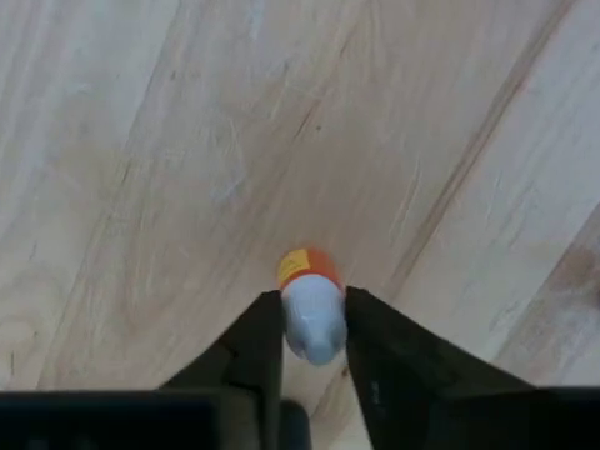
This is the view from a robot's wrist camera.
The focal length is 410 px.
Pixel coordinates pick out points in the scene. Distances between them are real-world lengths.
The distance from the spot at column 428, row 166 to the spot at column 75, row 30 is 10.9 centimeters.
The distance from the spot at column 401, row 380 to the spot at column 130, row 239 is 9.1 centimeters.
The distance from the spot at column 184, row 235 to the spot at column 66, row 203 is 3.7 centimeters.
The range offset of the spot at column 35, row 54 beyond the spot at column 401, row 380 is 4.0 centimeters.
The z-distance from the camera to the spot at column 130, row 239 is 12.3 centimeters.
